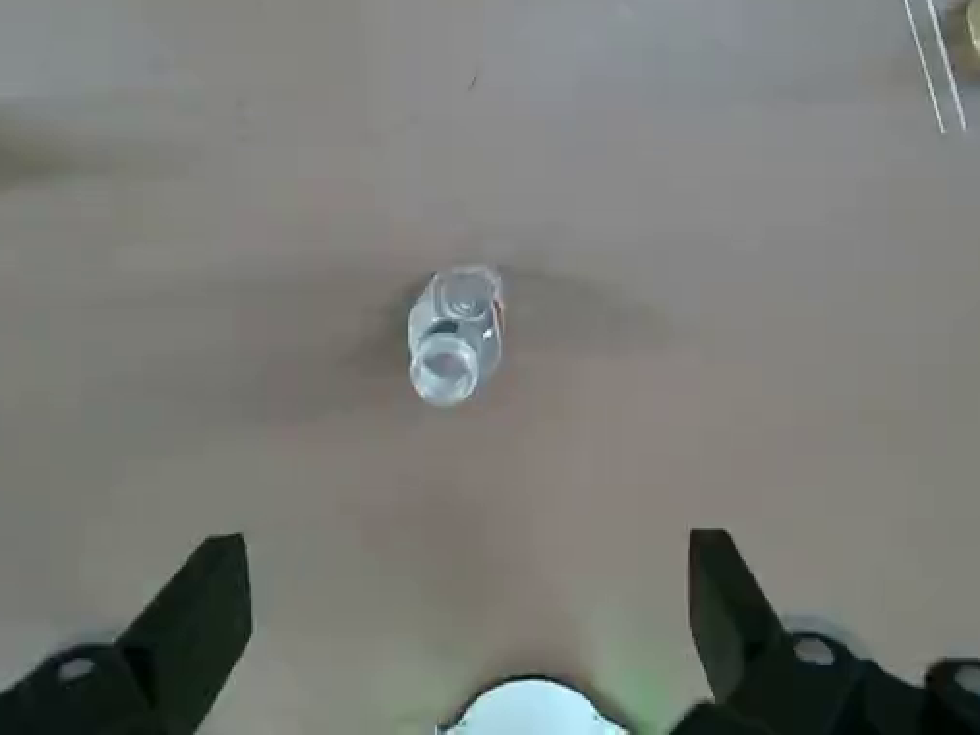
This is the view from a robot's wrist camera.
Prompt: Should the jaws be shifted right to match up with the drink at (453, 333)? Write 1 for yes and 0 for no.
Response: 0

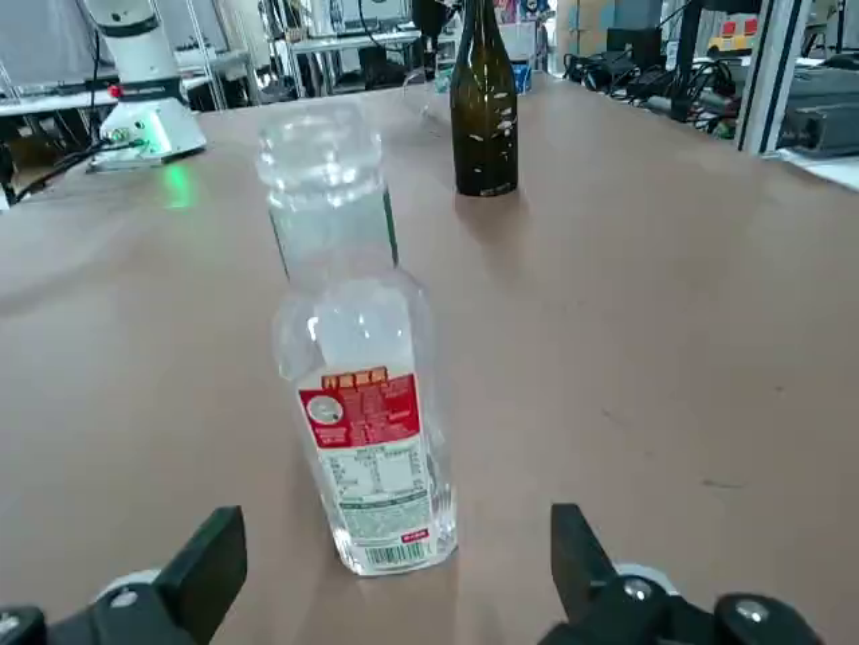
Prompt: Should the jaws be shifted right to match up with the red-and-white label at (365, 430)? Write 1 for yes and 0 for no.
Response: 0

